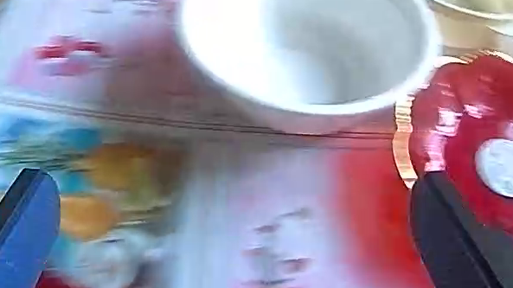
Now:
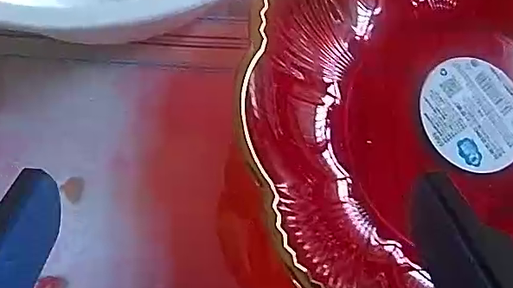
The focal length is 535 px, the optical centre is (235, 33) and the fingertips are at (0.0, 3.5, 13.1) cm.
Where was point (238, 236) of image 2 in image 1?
[396, 233]
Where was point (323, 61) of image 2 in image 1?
[431, 141]
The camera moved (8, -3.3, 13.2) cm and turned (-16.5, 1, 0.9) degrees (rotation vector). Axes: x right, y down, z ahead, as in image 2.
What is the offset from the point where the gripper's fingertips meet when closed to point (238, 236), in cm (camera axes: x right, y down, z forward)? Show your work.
Same point in image 1: (396, 233)
Lens distortion: too large to triangulate
Estimated depth ≈ 14.7 cm
Right of the camera ≈ 0.1 cm
Down from the camera ≈ 5.9 cm
Offset = (right, down, depth) - fingertips = (0.1, 5.9, 14.7) - (0.0, 3.5, 13.1) = (0.1, 2.4, 1.6) cm
Would closing now pinch that exact spot? no
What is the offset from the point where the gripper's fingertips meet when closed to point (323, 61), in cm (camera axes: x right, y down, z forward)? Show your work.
Same point in image 1: (431, 141)
Lens distortion: too large to triangulate
Estimated depth ≈ 16.4 cm
Right of the camera = (x - centre x) × depth / focal length = (323 - 235) × 16.4 / 535 = 2.7 cm
Down from the camera = (y - centre y) × depth / focal length = (61 - 33) × 16.4 / 535 = 0.9 cm
Offset = (right, down, depth) - fingertips = (2.7, 0.9, 16.4) - (0.0, 3.5, 13.1) = (2.7, -2.6, 3.3) cm
Would closing now pinch that exact spot? no
